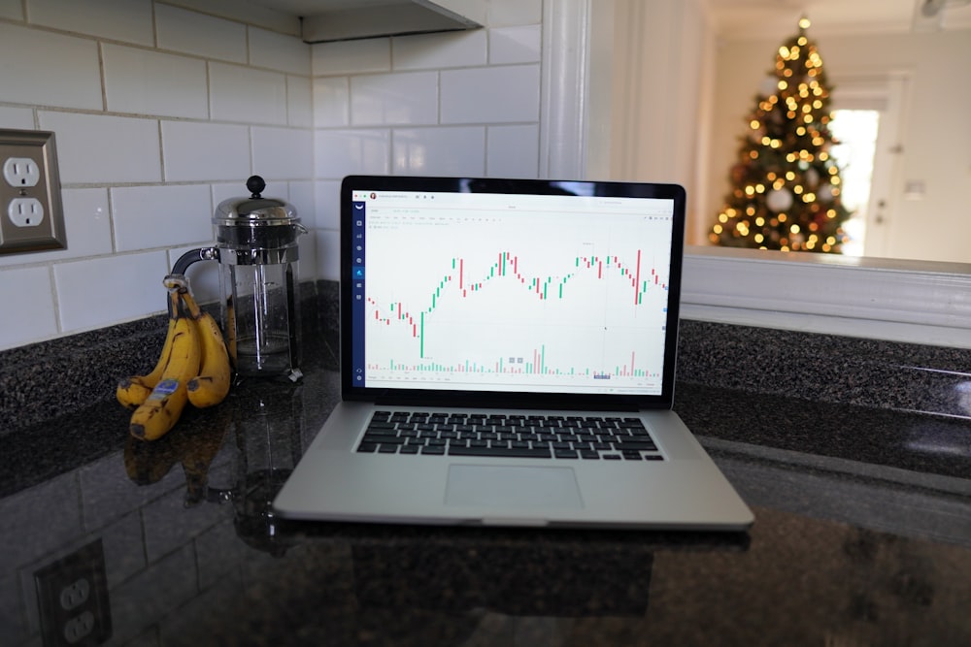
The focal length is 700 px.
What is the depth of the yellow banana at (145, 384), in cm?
79.8
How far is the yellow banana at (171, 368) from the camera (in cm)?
76.1
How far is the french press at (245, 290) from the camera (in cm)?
94.2
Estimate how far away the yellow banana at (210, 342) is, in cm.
84.7
